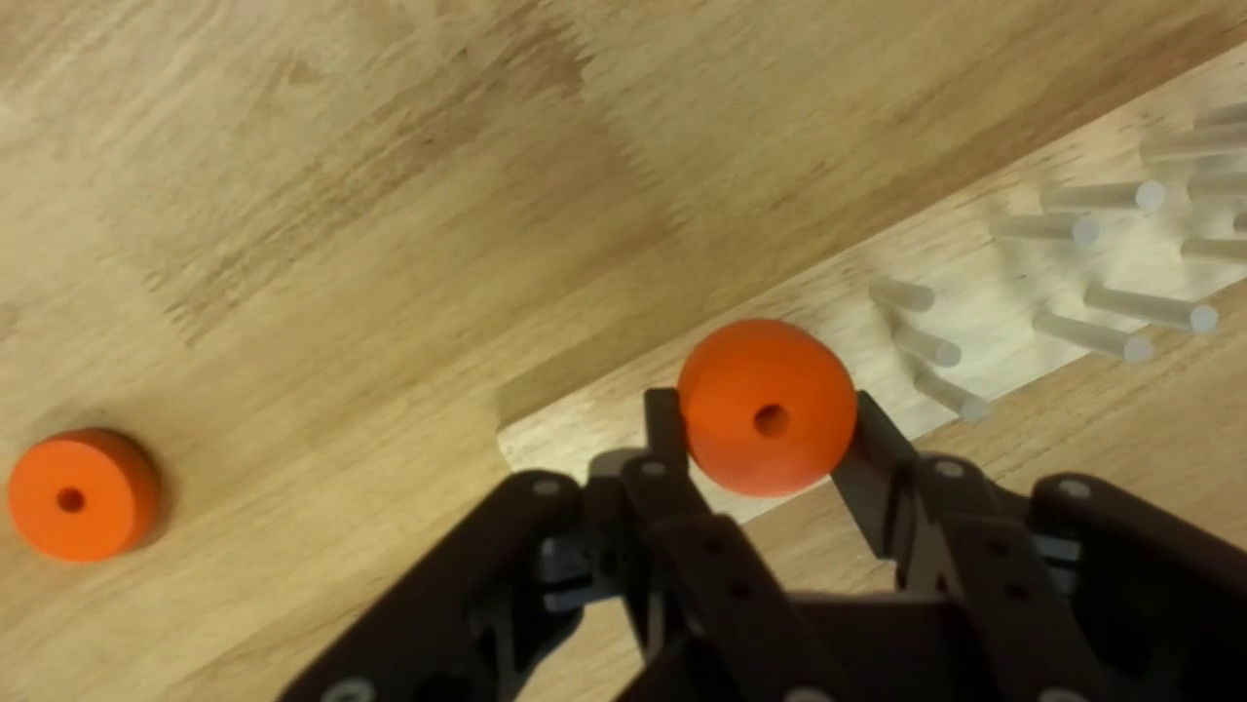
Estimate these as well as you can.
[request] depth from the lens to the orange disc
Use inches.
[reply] 5.8
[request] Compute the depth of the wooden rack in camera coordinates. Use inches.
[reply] 7.4
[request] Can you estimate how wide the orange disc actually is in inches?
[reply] 1.5
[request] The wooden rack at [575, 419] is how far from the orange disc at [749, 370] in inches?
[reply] 2.3
